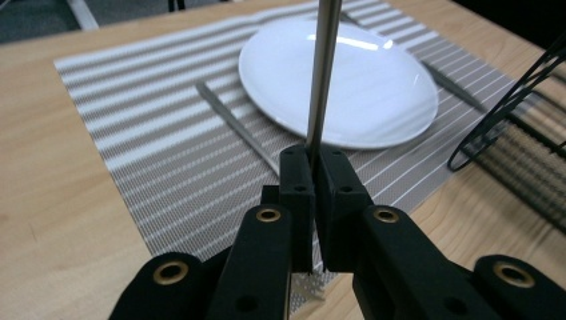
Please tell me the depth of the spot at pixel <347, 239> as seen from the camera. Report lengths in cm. 8.1 centimeters, roughly.
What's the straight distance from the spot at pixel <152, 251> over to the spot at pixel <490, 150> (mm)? My estimate is 308 millimeters.
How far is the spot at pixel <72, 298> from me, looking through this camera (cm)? The camera is 15.9 centimeters from the spot at pixel <72, 298>.
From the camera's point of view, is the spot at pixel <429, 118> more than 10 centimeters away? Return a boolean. true
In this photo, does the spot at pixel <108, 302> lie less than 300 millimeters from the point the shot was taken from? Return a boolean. true
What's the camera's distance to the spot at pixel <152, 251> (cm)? 18.0 centimeters from the camera.
